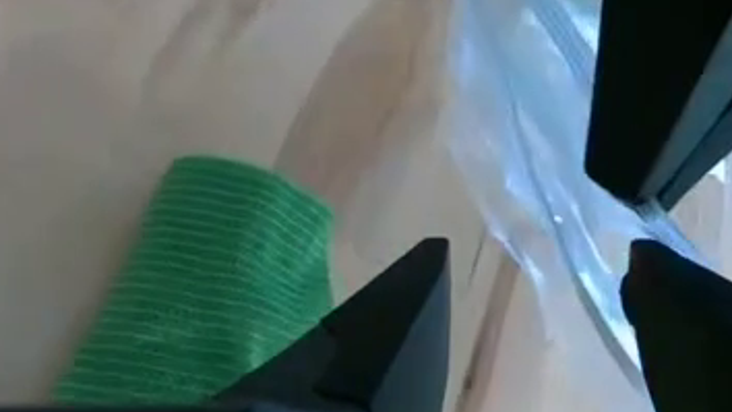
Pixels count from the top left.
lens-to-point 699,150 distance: 0.09 m
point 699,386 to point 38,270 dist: 0.15 m
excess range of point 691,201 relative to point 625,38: 0.23 m
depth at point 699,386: 0.08 m
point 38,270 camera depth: 0.17 m
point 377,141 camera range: 0.23 m
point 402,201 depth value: 0.23 m
